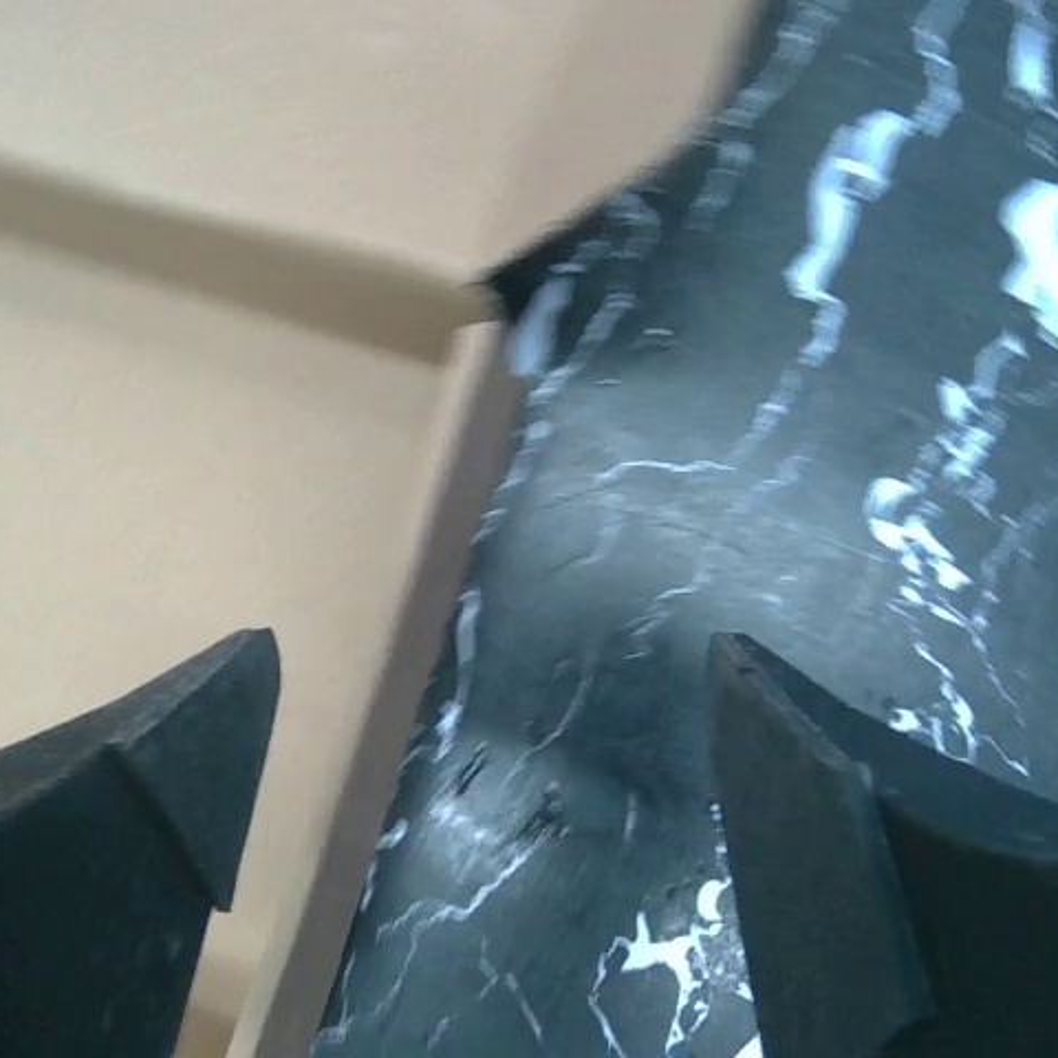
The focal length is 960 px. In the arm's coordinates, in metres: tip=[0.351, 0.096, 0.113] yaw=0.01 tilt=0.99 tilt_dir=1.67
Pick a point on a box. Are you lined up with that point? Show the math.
Box: pixel (62, 395)
Going straight down, the gripper lands at: (547, 649)
Offset right in the image: about -0.132 m
Offset up in the image: about 0.069 m
Image right, in the arm's axes = (cos(yaw), sin(yaw)) = (cos(0.01), sin(0.01)) = (1.000, 0.010)
Image up, in the arm's axes = (-sin(yaw), cos(yaw)) = (-0.010, 1.000)
Move = offset right * image right + offset up * image up = -0.132 * (1.000, 0.010) + 0.069 * (-0.010, 1.000) = (-0.133, 0.068) m
Target = tip + move = (0.351, 0.096) + (-0.133, 0.068) = (0.218, 0.164) m
Distance to move = sqrt((-0.133)^2 + 0.068^2) = 0.149 m
Lined up (within 0.02 m)? 0.149 >= 0.02, so no
